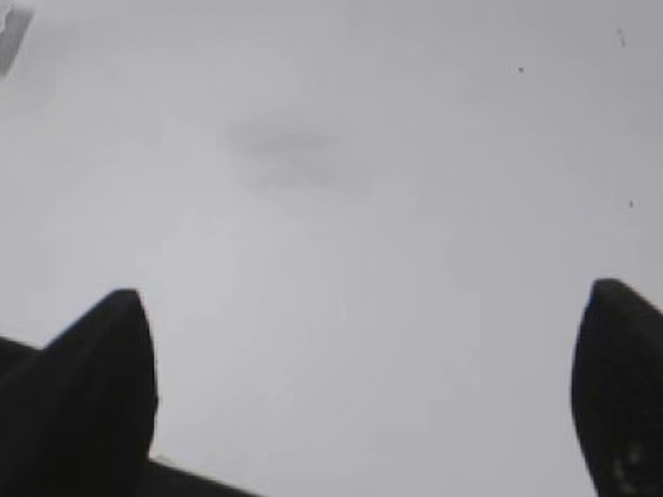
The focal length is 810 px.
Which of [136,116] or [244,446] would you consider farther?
[136,116]

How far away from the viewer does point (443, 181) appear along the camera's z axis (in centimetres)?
34.3

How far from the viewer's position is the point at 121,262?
1.083 ft

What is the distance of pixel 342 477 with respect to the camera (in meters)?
0.298

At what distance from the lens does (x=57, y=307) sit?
0.323 m

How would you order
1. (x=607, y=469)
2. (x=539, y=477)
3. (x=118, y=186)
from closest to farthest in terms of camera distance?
(x=607, y=469) → (x=539, y=477) → (x=118, y=186)

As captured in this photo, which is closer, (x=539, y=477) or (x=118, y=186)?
(x=539, y=477)

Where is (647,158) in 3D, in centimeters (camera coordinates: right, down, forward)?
(13.8, -3.9, 34.6)

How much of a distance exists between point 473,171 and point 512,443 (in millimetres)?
112

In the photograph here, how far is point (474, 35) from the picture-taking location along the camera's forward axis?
371mm

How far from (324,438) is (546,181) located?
14.1 cm

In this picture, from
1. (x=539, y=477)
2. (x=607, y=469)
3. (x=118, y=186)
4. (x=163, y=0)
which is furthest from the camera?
(x=163, y=0)

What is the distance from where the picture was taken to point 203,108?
35.7cm

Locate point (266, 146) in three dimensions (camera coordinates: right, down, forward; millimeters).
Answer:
(-28, -44, 349)

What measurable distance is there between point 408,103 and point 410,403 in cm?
13.2

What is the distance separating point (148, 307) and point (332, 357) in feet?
0.243

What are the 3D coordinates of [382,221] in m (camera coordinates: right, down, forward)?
(0.021, -0.011, 0.336)

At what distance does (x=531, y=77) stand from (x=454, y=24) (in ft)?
0.146

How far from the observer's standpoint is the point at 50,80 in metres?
0.362

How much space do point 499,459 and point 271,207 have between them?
133 mm

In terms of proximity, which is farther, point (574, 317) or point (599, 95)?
point (599, 95)

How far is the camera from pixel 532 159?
34.6 centimetres

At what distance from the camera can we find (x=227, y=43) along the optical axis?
1.213 feet
